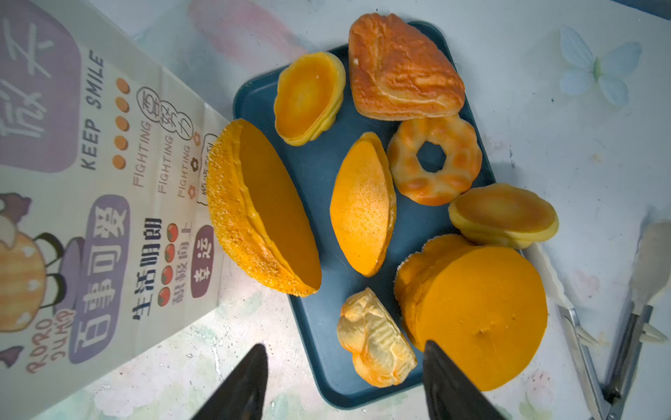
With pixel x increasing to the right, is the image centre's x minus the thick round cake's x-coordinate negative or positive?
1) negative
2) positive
1) negative
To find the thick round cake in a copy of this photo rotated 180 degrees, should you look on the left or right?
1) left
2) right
1) left
